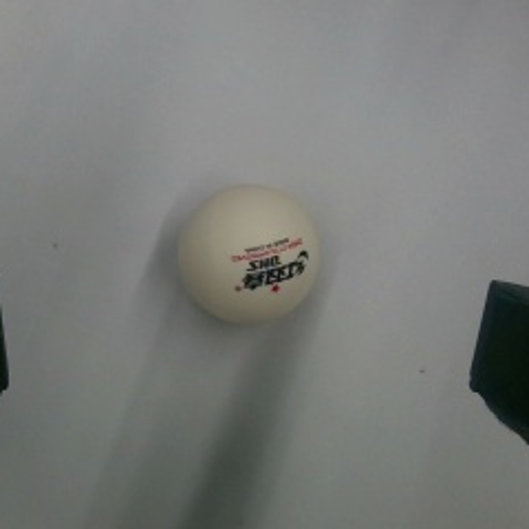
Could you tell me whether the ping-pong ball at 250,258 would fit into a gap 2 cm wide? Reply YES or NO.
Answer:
NO
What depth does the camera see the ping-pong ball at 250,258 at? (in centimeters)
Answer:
12.2 cm
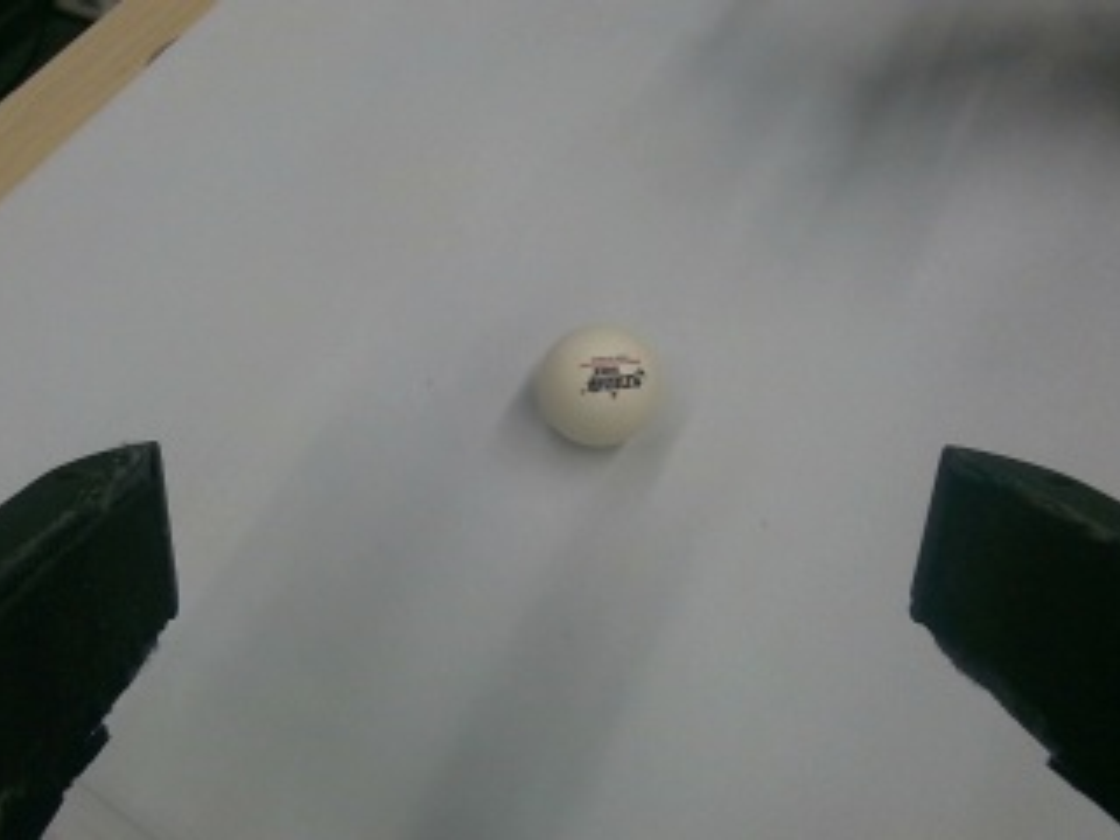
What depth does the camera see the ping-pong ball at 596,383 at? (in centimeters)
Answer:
23.6 cm
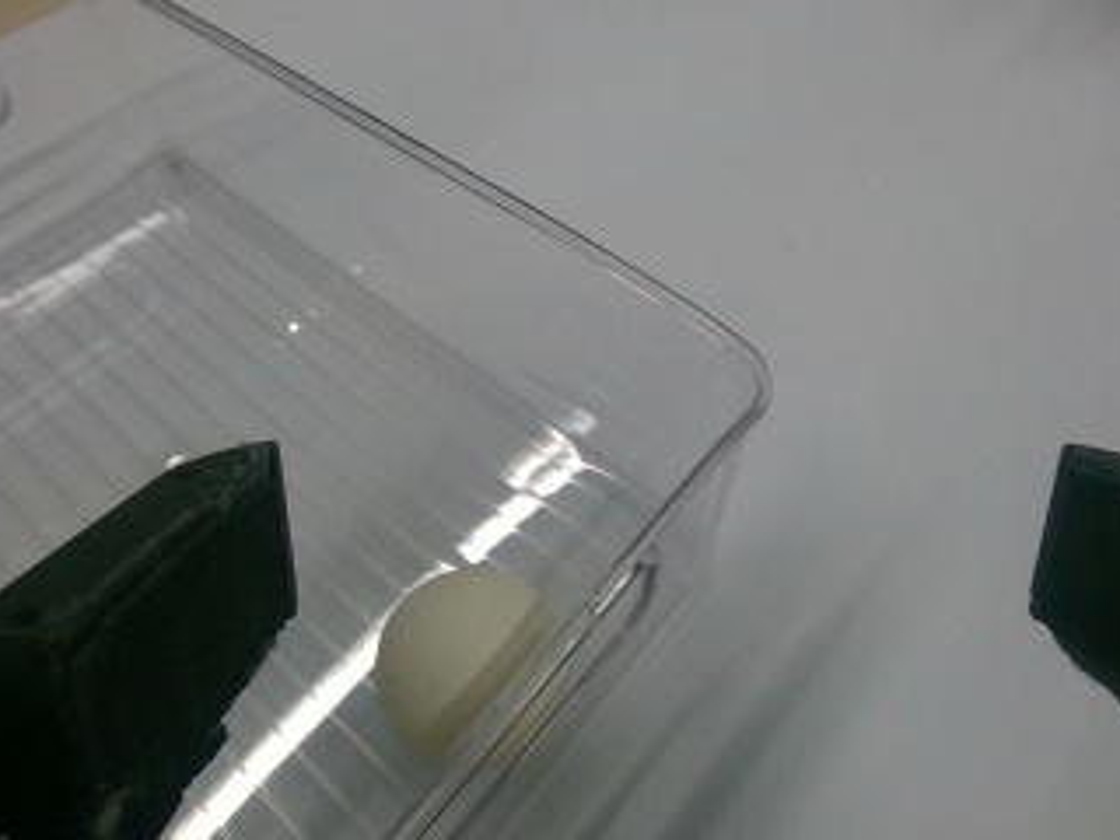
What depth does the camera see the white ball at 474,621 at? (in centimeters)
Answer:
16.2 cm
